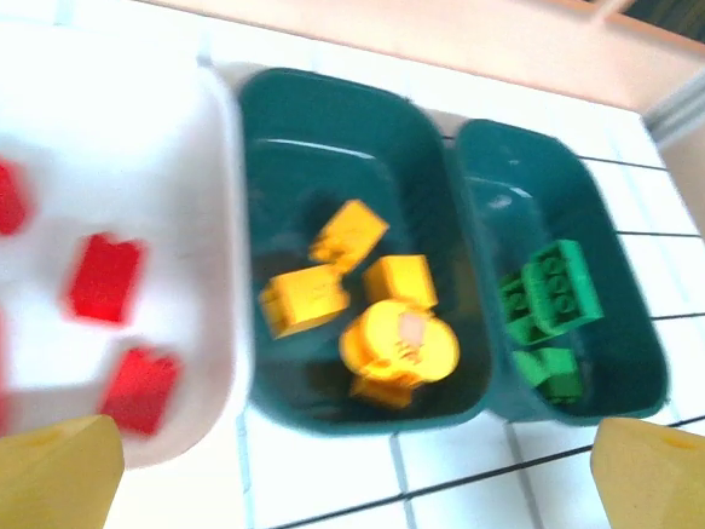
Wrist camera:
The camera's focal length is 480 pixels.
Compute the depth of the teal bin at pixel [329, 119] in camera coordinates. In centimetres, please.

around 36.7 centimetres

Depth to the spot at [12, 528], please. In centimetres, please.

around 6.5 centimetres

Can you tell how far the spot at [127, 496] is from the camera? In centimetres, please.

around 24.3 centimetres

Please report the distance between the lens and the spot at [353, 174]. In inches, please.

around 15.6 inches

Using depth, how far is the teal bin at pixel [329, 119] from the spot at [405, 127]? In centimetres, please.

around 6.0 centimetres

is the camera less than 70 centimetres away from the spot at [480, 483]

yes

